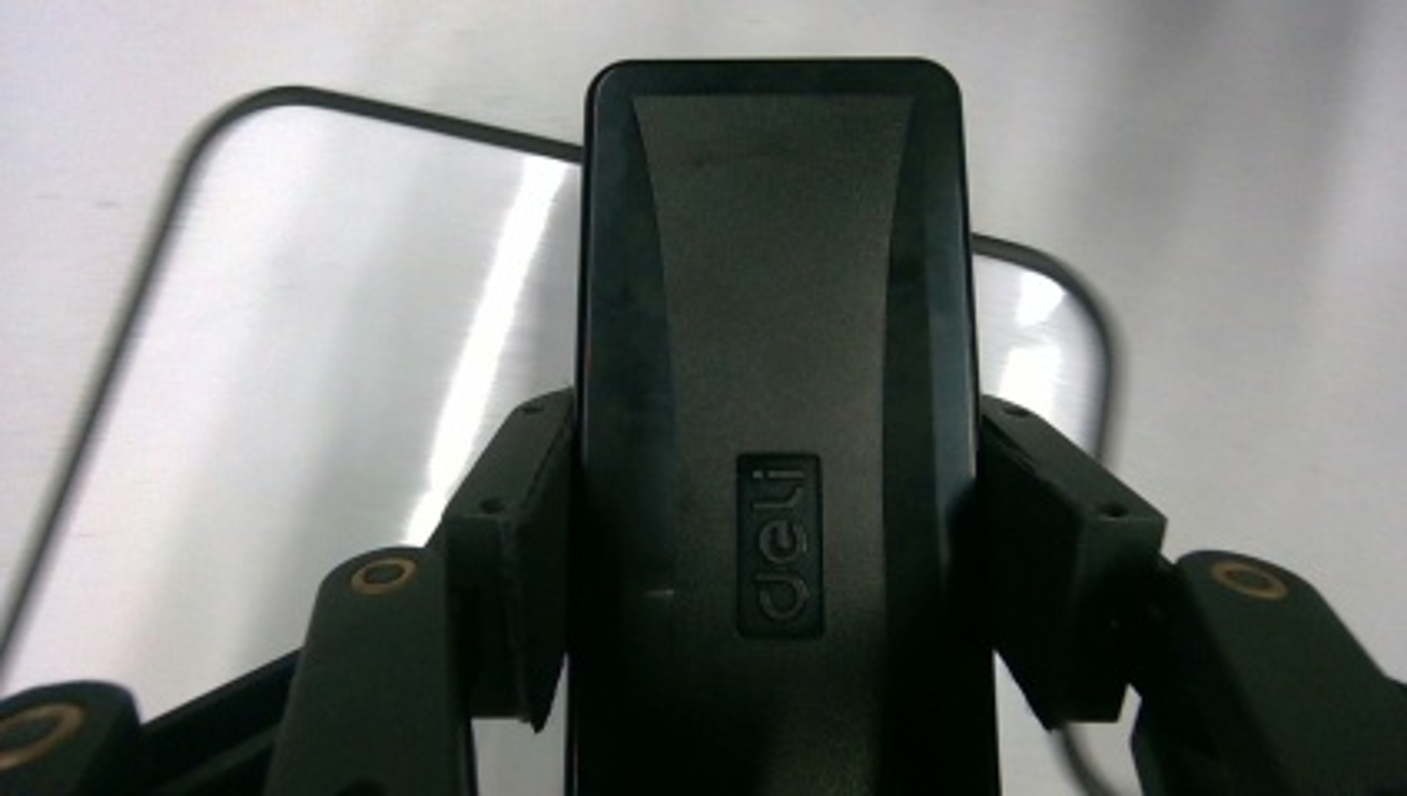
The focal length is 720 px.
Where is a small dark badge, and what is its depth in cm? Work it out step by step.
Position in the image: (778, 475)
Edge pixels: (779, 456), (779, 635)
Span in the image = 635 - 456 = 179 px
Actual span: about 1.9 cm
Distance = focal length * actual span / span in the image = 720 * 1.9 / 179 = 7.6 cm
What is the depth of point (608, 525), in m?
0.076
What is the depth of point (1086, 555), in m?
0.062
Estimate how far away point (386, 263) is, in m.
0.122
